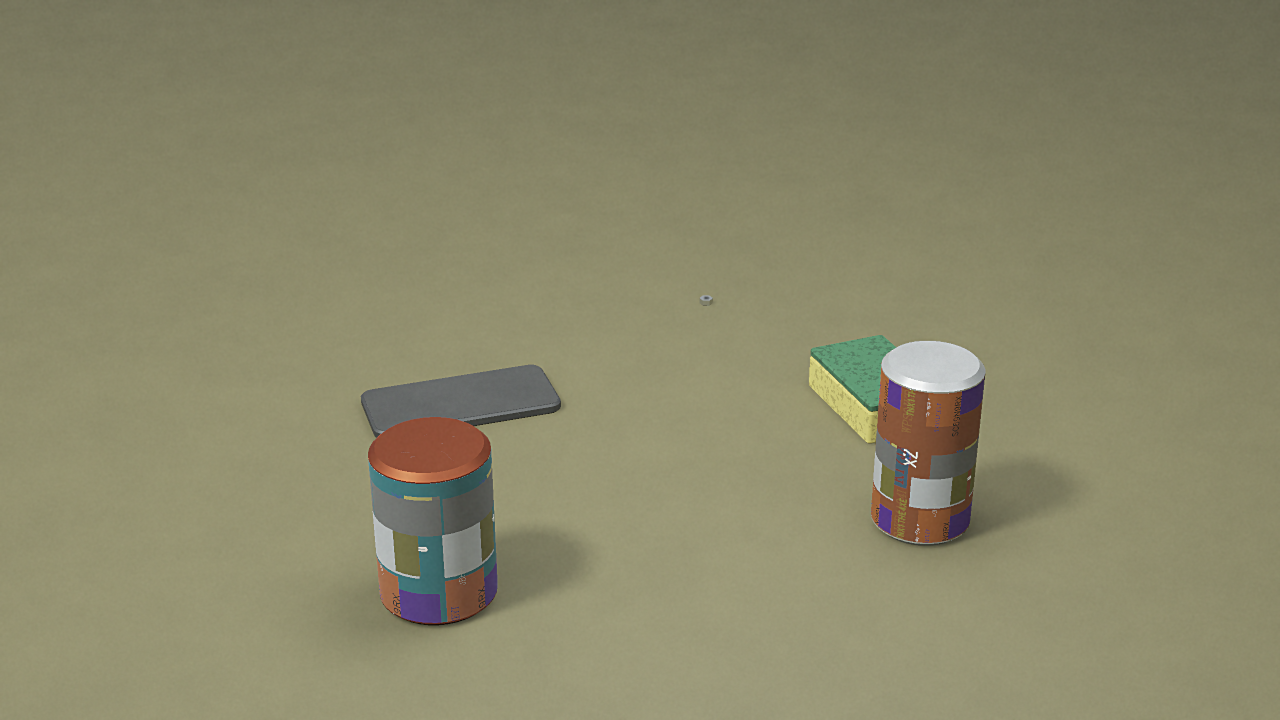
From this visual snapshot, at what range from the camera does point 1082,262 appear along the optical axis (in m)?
1.557

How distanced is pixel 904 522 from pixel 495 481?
286mm

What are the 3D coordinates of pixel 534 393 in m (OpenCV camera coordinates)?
(-0.079, 0.025, 1.332)

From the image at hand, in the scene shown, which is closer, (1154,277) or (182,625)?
(182,625)

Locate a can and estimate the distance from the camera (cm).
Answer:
[434, 520], 105.0 cm

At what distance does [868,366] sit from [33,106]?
41.50 inches

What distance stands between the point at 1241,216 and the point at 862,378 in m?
0.545

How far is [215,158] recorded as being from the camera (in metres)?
1.777

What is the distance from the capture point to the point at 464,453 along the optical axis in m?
1.058

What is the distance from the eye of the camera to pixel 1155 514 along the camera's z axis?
1.200 meters

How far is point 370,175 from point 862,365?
0.628 metres

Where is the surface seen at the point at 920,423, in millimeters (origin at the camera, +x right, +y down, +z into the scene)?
(177, 40, 1121)

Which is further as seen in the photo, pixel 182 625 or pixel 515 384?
pixel 515 384

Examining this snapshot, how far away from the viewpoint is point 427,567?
1.065m

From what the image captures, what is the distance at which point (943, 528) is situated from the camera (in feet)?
3.797

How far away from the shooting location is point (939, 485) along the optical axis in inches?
44.90

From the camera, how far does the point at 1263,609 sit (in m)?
1.104

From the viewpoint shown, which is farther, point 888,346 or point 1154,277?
point 1154,277
